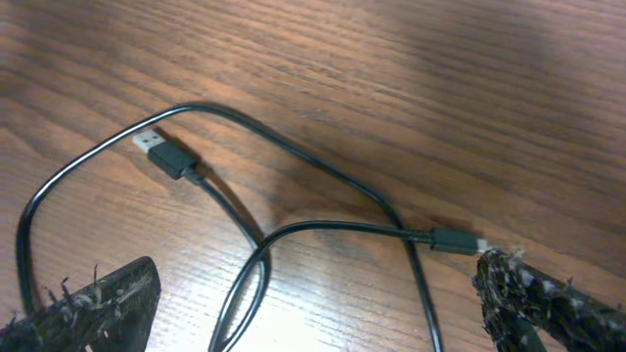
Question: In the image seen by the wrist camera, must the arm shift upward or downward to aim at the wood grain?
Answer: up

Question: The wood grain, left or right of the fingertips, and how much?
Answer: right: 0.076 meters

